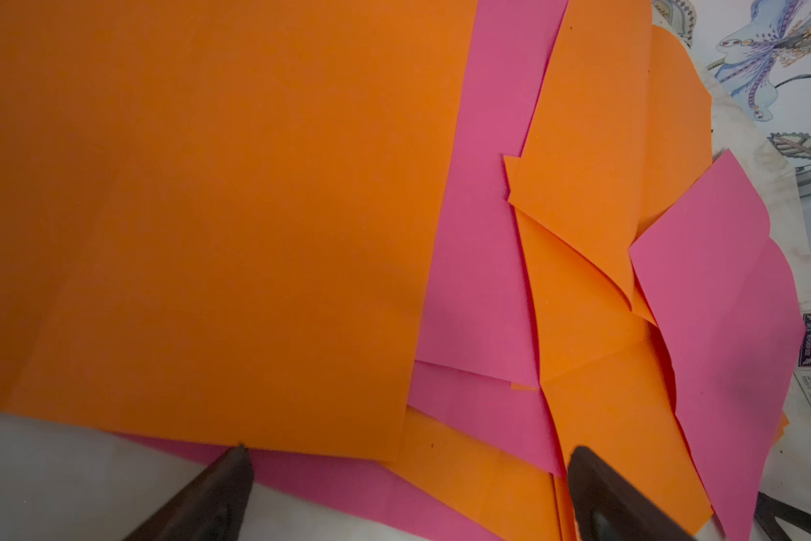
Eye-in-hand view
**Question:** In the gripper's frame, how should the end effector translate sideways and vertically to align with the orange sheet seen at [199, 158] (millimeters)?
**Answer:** It's 66 millimeters to the left and 75 millimeters up in the gripper's frame.

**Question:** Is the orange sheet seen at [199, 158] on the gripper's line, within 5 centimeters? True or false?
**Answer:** False.

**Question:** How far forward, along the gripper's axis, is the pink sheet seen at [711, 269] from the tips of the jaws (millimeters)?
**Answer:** I'd say 160 millimeters.

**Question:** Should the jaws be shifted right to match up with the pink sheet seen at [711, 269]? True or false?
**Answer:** True.

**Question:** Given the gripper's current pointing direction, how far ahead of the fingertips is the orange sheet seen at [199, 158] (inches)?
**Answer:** Looks like 1.8 inches.

